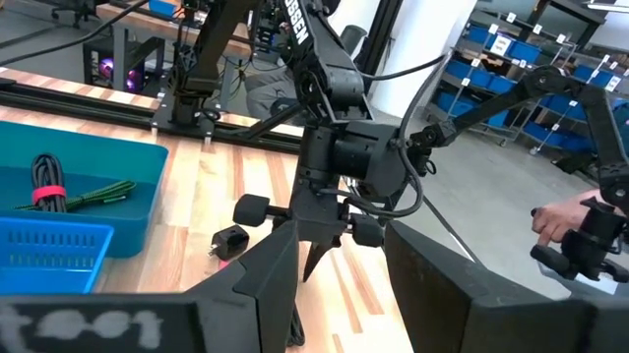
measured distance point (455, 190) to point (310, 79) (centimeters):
332.6
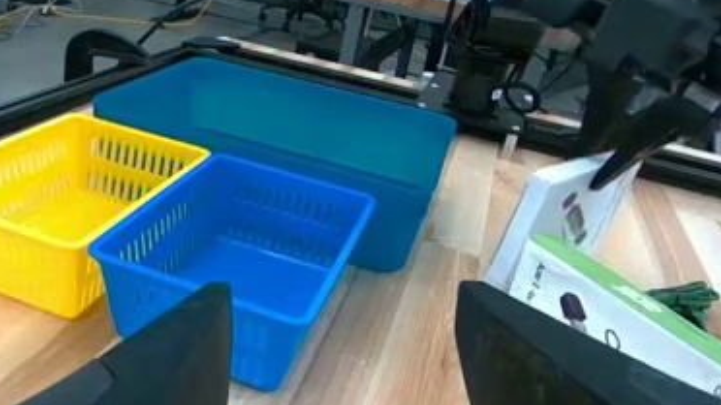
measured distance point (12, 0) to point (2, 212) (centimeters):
409.5
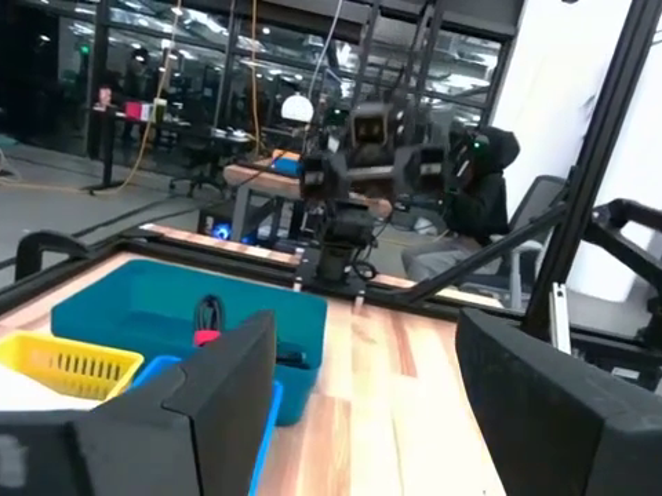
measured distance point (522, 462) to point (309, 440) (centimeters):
36.2
